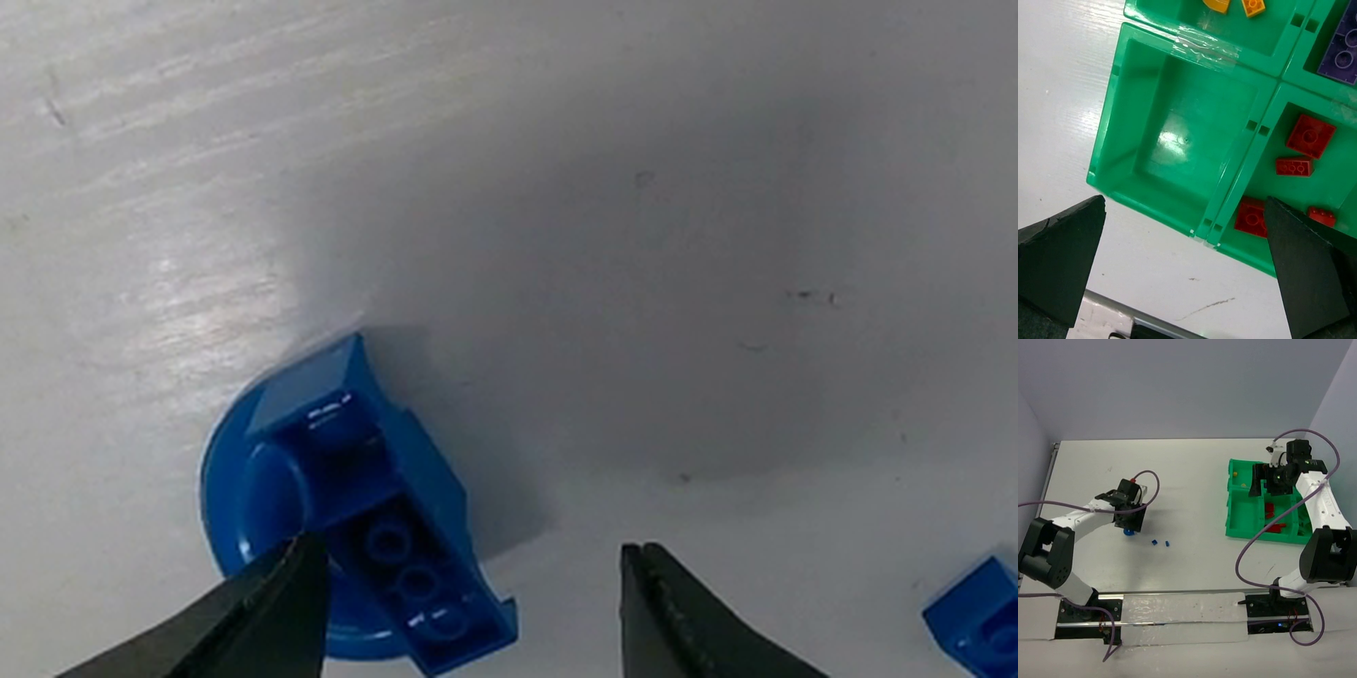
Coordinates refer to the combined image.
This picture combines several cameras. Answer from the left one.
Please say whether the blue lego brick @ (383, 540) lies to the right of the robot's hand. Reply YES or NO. NO
